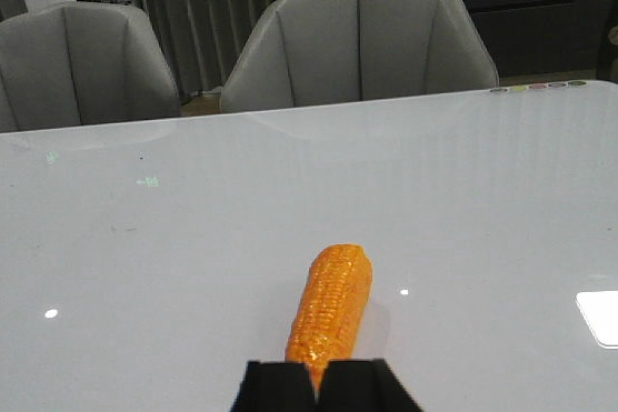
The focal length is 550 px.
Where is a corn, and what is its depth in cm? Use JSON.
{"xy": [332, 300], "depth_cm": 35.2}
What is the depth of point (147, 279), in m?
0.480
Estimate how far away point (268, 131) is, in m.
0.806
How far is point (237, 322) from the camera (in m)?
0.412
